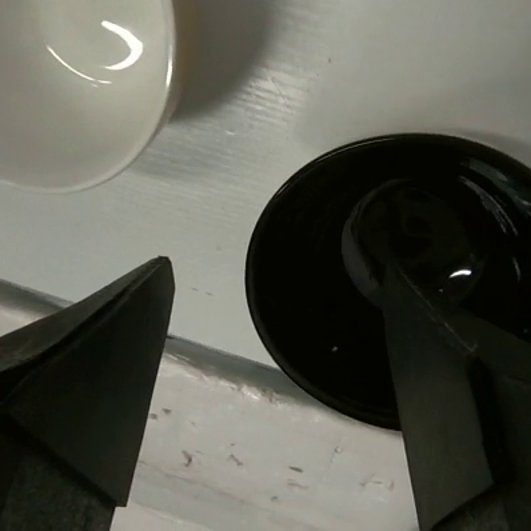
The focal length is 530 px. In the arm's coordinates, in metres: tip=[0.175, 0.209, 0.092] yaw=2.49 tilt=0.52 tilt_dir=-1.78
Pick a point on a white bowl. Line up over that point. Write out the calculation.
White bowl: pixel (20, 11)
Going straight down, the gripper lands at: (306, 218)
Offset right in the picture ≈ -0.130 m
Offset up in the picture ≈ 0.065 m
Picture right, in the arm's axes = (cos(yaw), sin(yaw)) = (cos(2.49), sin(2.49)) = (-0.795, 0.606)
Picture up, in the arm's axes = (-sin(yaw), cos(yaw)) = (-0.606, -0.795)
Move = offset right * picture right + offset up * picture up = -0.130 * (-0.795, 0.606) + 0.065 * (-0.606, -0.795) = (0.064, -0.130) m
Goal = tip + move = (0.175, 0.209) + (0.064, -0.130) = (0.239, 0.079) m
Length of the move = sqrt(0.064^2 + (-0.130)^2) = 0.145 m
Lined up to begin with (within 0.02 m)? 0.145 >= 0.02, so no
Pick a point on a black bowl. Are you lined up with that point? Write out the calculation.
Black bowl: pixel (444, 207)
Going straight down, the gripper lands at: (306, 218)
Offset right in the picture ≈ 0.047 m
Offset up in the picture ≈ -0.002 m
Picture right, in the arm's axes = (cos(yaw), sin(yaw)) = (cos(2.49), sin(2.49)) = (-0.795, 0.606)
Picture up, in the arm's axes = (-sin(yaw), cos(yaw)) = (-0.606, -0.795)
Move = offset right * picture right + offset up * picture up = 0.047 * (-0.795, 0.606) + (-0.002) * (-0.606, -0.795) = (-0.036, 0.030) m
Goal = tip + move = (0.175, 0.209) + (-0.036, 0.030) = (0.139, 0.239) m
Length of the move = sqrt((-0.036)^2 + 0.030^2) = 0.047 m
Lined up (within 0.02 m)? 0.047 >= 0.02, so no
